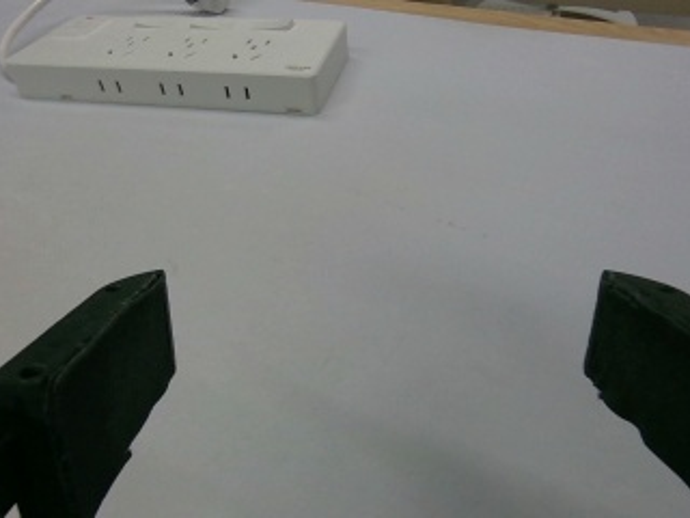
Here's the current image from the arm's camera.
Operator: Which sits further from the lens, the spot at (113, 201) or the spot at (613, 85)?
A: the spot at (113, 201) B: the spot at (613, 85)
Robot: B
Operator: I want the one farther from the camera, the spot at (37, 130) or the spot at (85, 424).
A: the spot at (37, 130) B: the spot at (85, 424)
Robot: A
Operator: So how far away from us is the strip @ (180, 63) in this picture?
A: 54.3 centimetres B: 28.1 centimetres
Robot: B
Operator: distance camera the spot at (298, 216)
A: 5.5 centimetres B: 21.0 centimetres C: 10.8 centimetres
Robot: B
Operator: How far is the spot at (494, 113) from where the picture was taken?
A: 46.3 centimetres B: 26.7 centimetres
Robot: B
Operator: Checking: how far is the spot at (298, 216) from the strip @ (180, 63)?
A: 55.5 centimetres B: 14.6 centimetres C: 28.4 centimetres D: 7.5 centimetres
Robot: B
Operator: Give an estimate of the distance between the spot at (613, 85) and the spot at (134, 57).
A: 56.6 centimetres B: 108.0 centimetres C: 29.6 centimetres
Robot: C
